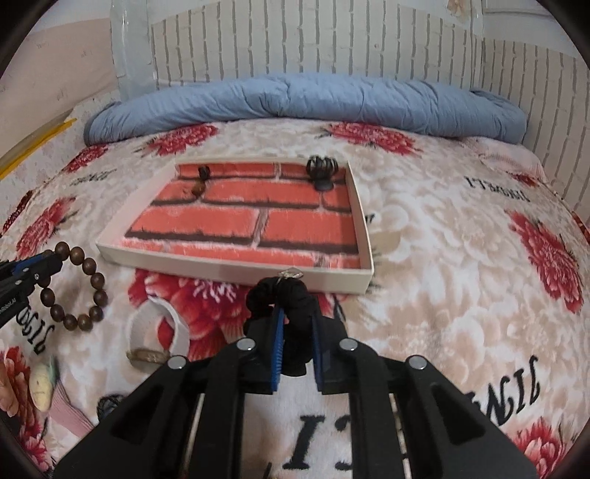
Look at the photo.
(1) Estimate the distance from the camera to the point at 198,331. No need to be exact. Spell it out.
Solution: eighteen centimetres
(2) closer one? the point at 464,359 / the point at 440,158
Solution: the point at 464,359
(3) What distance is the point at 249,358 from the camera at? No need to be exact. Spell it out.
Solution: seven centimetres
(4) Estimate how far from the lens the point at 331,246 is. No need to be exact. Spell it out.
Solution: twenty-six centimetres
